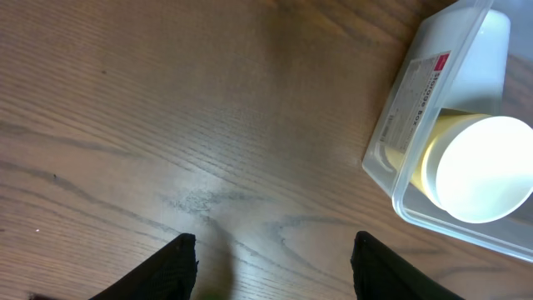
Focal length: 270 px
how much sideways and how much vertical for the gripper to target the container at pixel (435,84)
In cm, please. Right 12.0cm and up 3.0cm.
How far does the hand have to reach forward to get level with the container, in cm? About 12.2cm.
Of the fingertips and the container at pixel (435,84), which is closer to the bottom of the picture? The fingertips.
